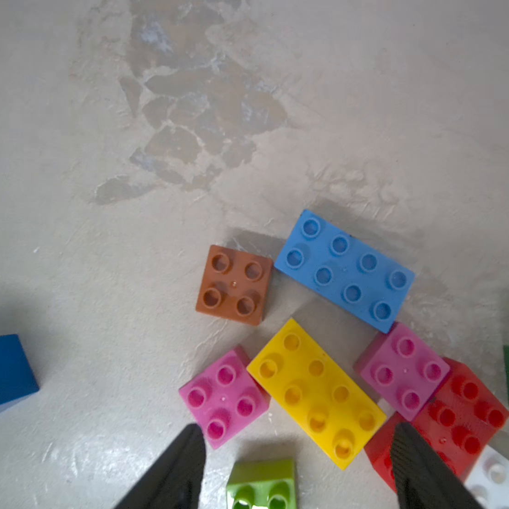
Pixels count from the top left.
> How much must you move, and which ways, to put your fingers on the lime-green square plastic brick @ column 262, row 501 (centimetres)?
left 1.7 cm, down 6.6 cm, forward 2.1 cm
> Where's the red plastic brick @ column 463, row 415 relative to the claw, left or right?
right
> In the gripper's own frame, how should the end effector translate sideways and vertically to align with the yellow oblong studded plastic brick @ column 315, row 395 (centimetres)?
right 0.8 cm, down 3.0 cm
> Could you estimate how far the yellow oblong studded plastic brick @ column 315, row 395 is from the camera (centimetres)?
14.9 cm
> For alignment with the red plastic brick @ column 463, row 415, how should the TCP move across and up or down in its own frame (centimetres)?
right 8.0 cm, down 3.9 cm
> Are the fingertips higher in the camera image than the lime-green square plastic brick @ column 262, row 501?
yes
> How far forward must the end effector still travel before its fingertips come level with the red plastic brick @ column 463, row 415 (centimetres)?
4.3 cm
